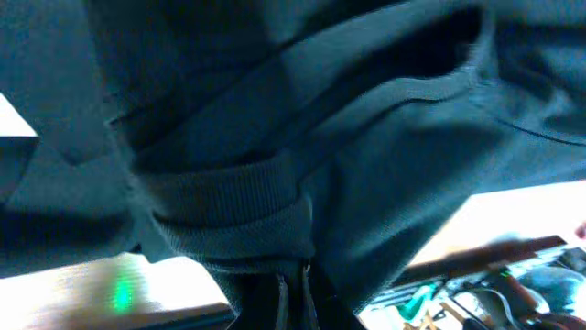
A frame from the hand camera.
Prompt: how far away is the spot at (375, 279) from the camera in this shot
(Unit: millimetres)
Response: 216

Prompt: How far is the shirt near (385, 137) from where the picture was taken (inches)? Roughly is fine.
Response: 8

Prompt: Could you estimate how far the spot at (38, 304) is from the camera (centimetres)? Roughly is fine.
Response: 22

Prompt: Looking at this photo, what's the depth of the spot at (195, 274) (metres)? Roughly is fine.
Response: 0.26

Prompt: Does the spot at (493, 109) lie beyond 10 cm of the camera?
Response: yes

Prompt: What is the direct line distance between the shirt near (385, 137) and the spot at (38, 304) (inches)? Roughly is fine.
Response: 11

